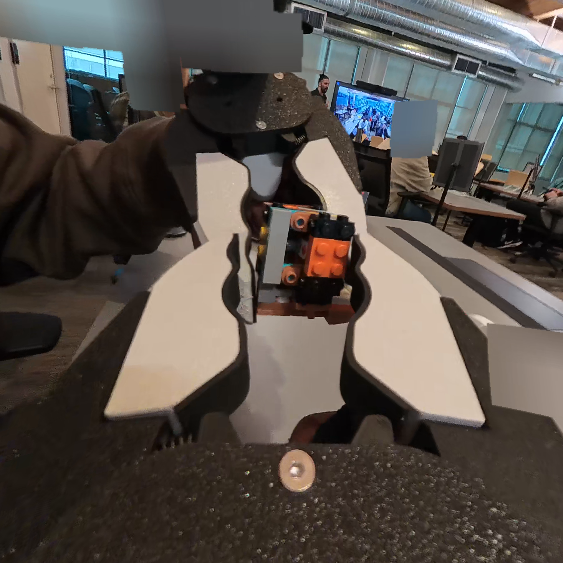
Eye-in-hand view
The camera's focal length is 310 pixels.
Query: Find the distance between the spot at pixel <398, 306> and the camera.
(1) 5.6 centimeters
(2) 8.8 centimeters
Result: 2
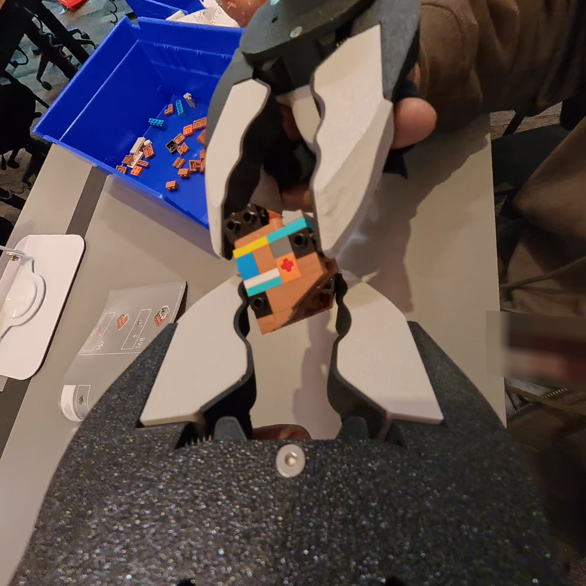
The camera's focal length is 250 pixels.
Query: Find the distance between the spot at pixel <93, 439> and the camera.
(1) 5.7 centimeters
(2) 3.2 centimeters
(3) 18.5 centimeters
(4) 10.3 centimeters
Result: 1
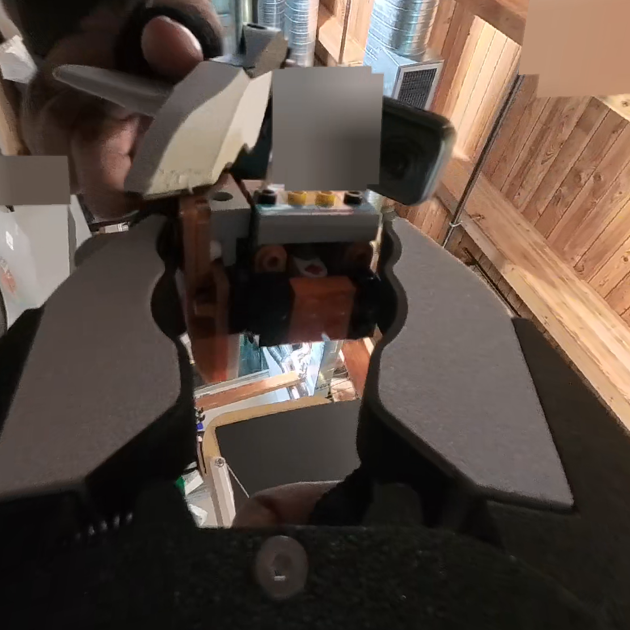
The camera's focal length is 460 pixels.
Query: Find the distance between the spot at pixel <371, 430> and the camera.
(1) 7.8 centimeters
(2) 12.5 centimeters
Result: 1
